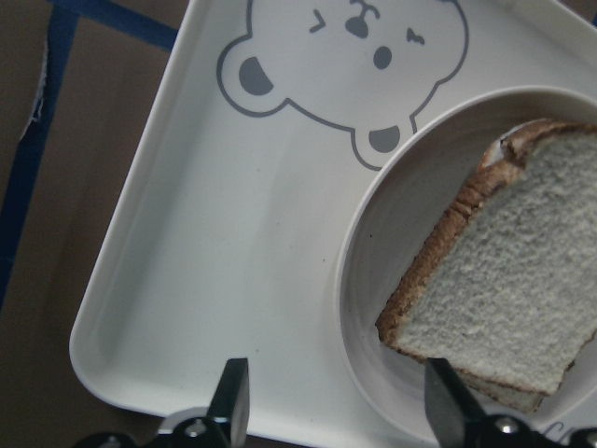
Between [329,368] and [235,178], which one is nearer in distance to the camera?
[235,178]

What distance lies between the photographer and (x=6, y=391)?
0.199 meters

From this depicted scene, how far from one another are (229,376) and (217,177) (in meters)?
0.096

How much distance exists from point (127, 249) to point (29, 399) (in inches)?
3.40

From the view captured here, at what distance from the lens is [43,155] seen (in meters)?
0.183

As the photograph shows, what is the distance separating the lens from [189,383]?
0.217m

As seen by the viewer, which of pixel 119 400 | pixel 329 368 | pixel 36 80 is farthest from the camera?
pixel 329 368

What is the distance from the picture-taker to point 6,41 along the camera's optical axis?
17.2cm

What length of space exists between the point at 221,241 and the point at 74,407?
0.107m

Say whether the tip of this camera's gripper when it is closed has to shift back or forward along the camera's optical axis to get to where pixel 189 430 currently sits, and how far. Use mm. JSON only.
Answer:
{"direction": "back", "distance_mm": 54}

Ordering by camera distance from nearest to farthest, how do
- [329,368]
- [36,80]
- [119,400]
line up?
[36,80] < [119,400] < [329,368]

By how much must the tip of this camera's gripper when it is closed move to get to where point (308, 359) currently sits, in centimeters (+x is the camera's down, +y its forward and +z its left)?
(1.5, 7.0, 0.9)

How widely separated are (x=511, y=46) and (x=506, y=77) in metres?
0.015

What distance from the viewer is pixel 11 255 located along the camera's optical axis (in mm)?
187

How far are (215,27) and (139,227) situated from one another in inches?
3.74

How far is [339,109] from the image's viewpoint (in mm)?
208

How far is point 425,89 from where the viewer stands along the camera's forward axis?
21.4 cm

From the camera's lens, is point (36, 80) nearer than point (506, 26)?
Yes

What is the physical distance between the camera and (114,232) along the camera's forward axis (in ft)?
0.618

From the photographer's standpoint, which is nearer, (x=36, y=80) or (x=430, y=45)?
(x=36, y=80)

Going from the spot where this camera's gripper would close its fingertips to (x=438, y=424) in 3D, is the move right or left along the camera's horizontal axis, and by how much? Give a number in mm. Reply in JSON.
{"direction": "right", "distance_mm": 32}

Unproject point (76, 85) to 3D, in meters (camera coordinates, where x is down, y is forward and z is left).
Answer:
(-0.058, 0.180, 0.095)

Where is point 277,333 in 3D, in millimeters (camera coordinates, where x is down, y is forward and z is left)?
(57, 223, 13)

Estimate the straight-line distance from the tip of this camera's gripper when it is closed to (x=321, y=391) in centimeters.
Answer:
8.2

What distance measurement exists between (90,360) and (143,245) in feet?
0.194

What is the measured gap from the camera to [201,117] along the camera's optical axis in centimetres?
19.4

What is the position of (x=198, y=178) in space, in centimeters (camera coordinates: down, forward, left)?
(-2.1, 19.9, 4.8)
